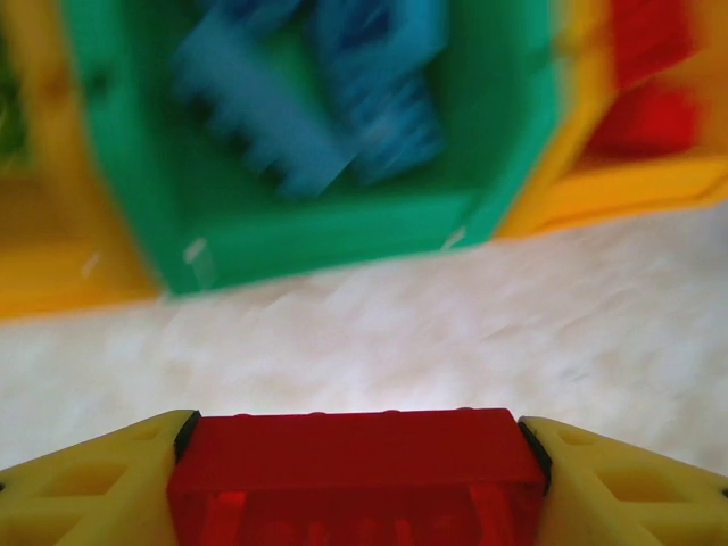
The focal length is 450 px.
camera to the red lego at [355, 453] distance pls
I'd say 8.1cm.
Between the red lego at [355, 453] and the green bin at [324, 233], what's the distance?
I'd say 8.1cm.
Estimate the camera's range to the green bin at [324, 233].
Close to 14.7cm.
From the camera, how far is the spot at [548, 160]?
The spot at [548, 160] sits about 13.9cm away.
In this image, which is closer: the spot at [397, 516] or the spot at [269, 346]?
Pretty sure it's the spot at [397, 516].
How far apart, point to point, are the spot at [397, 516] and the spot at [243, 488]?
Around 2.6cm.
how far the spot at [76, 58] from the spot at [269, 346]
My estimate is 12.6cm.
